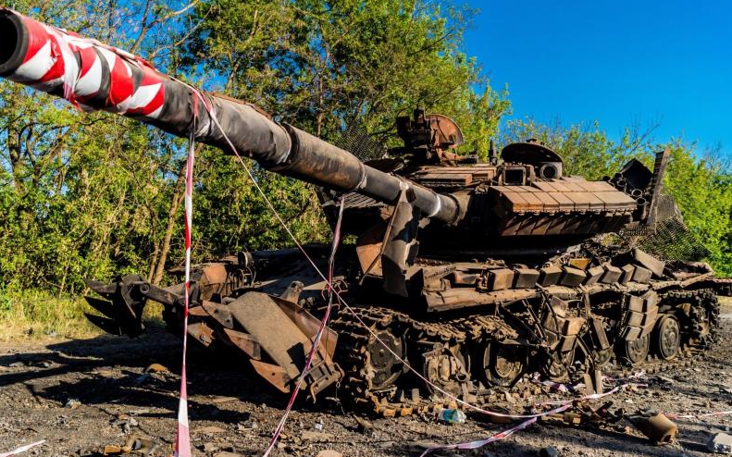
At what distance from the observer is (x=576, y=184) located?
29.4 feet

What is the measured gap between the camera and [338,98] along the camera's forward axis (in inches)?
836

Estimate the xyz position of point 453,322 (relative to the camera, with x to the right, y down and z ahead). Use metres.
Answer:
(0.99, 1.06, 7.20)

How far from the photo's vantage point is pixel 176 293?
7006 mm

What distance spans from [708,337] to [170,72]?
13.3 meters

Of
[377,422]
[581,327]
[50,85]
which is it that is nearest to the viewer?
[50,85]

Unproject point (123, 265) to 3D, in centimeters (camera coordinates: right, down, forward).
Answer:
(-585, 88, 1512)

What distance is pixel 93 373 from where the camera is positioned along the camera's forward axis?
8.01 metres

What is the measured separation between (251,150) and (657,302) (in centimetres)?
816

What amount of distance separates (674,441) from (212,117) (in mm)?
5069

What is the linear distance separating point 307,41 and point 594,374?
15.8 m

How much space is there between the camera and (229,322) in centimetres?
588

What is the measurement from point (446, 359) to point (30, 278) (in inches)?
386

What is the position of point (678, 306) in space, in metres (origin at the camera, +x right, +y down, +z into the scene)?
(5.28, 1.32, 10.95)

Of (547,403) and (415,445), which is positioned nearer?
(415,445)

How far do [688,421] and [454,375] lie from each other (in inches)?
95.4

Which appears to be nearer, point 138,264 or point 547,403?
point 547,403

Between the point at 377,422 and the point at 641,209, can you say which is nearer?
the point at 377,422

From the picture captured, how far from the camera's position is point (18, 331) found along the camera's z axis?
10719mm

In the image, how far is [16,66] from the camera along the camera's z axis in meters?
2.85

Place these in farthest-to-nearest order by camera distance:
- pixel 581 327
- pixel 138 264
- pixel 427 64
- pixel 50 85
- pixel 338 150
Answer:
1. pixel 427 64
2. pixel 138 264
3. pixel 581 327
4. pixel 338 150
5. pixel 50 85

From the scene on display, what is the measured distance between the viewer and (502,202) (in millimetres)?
7430

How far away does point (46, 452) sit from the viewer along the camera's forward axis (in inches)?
195
